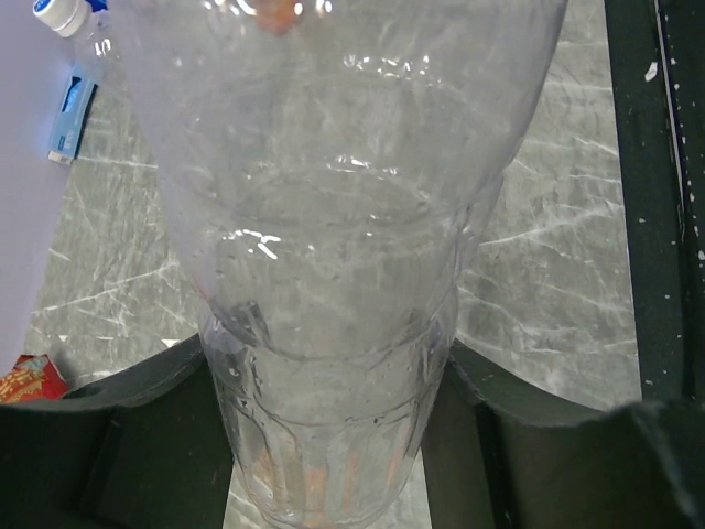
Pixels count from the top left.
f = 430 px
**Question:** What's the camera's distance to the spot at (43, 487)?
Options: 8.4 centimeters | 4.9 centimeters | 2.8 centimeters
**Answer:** 4.9 centimeters

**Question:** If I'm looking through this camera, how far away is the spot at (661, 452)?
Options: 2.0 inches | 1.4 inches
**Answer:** 1.4 inches

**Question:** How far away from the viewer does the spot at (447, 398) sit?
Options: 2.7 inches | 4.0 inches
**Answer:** 4.0 inches

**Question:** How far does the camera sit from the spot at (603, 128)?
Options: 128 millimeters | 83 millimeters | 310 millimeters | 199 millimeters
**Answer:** 310 millimeters

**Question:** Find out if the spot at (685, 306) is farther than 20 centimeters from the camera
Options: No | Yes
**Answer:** Yes

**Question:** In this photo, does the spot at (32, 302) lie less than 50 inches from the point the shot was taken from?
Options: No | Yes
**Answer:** Yes

